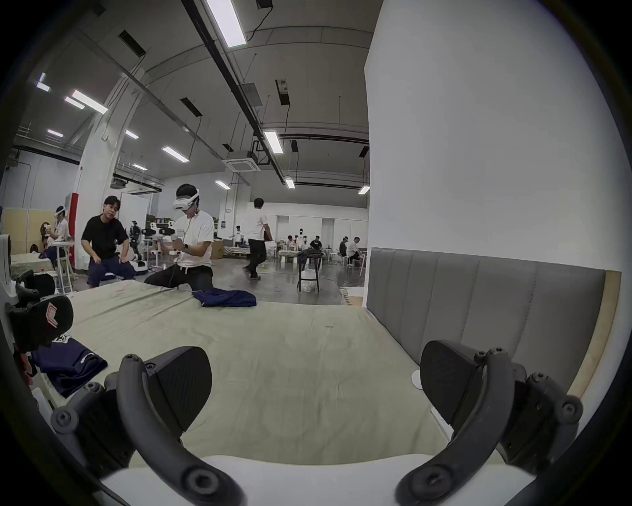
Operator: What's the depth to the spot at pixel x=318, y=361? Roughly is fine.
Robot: approx. 21 in
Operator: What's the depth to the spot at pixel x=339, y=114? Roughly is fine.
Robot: approx. 194 in
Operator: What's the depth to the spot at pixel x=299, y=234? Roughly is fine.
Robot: approx. 302 in
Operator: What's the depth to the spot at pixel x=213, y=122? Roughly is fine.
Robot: approx. 197 in
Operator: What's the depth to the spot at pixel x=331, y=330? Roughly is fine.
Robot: approx. 31 in
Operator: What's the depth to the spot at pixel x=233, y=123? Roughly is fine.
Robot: approx. 208 in
